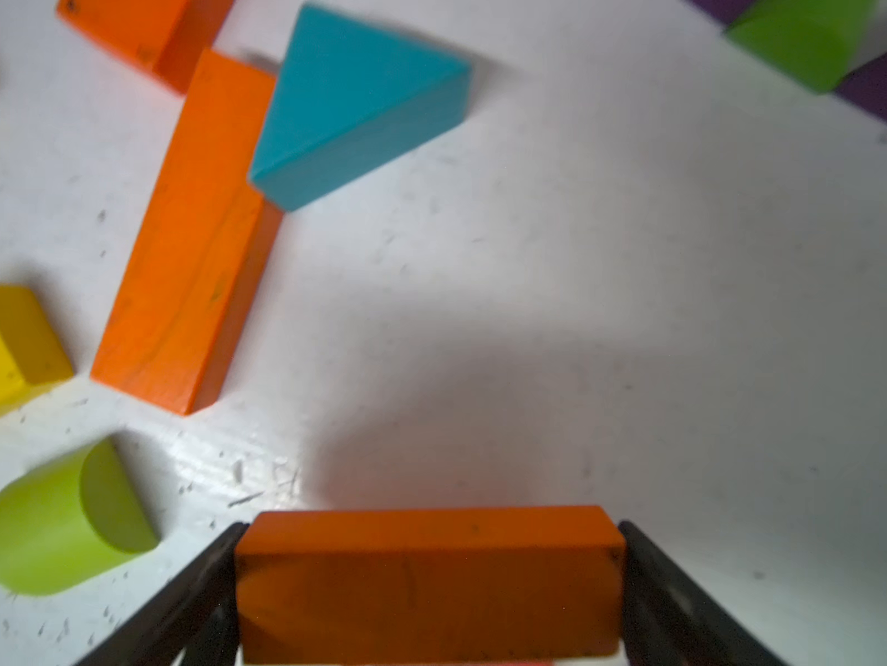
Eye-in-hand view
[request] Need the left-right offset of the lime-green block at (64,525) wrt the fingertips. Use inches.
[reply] Just about 3.9 inches to the left.
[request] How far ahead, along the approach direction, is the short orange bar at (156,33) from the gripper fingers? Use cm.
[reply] Roughly 5.7 centimeters.
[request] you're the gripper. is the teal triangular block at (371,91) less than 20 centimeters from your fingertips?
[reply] yep
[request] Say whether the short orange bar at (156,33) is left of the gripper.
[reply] yep
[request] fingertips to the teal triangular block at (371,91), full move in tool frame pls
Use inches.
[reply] Go 0.6 inches to the left, 3.8 inches up and 1.4 inches forward.
